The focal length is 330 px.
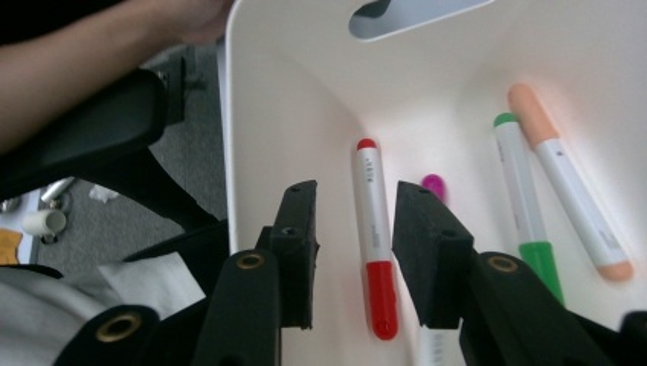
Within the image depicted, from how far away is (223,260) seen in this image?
14.88 inches

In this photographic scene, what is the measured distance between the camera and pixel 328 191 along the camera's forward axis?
21.1 cm

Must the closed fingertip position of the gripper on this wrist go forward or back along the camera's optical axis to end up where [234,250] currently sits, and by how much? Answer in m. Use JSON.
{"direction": "back", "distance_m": 0.019}

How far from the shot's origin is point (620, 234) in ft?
0.624

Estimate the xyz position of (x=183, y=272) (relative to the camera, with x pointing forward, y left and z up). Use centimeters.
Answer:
(36.3, 15.3, -9.8)

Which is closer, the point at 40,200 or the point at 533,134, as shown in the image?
the point at 533,134

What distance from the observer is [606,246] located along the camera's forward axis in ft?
0.602

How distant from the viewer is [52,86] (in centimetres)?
28.8

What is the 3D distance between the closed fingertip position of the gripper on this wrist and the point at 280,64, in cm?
9.6

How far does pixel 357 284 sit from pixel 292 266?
149 mm

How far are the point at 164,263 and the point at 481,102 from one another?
362 millimetres

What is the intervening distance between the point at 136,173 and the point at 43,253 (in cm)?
112.3

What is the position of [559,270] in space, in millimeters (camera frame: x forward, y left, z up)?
(197, -141, -52)

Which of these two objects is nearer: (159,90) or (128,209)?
(159,90)

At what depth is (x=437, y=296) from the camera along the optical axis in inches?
3.05

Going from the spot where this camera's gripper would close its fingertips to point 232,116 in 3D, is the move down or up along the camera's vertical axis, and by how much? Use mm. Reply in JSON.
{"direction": "up", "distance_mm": 31}

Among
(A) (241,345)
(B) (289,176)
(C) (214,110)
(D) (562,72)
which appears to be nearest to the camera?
(A) (241,345)

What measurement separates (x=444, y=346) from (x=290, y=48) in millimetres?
195

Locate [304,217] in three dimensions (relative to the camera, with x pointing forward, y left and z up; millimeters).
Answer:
(83, 5, -9)

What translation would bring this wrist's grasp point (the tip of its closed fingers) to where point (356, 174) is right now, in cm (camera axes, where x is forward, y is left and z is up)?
(12.5, -1.4, 1.3)

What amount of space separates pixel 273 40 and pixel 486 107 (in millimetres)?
157

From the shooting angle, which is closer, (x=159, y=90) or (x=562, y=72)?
(x=562, y=72)

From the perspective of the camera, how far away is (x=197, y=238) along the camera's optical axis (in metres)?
0.436

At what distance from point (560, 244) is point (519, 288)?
17.7 cm

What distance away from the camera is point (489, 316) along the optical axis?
61mm

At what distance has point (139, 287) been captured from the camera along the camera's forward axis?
363mm

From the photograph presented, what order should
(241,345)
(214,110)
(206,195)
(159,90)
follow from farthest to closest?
(214,110)
(206,195)
(159,90)
(241,345)
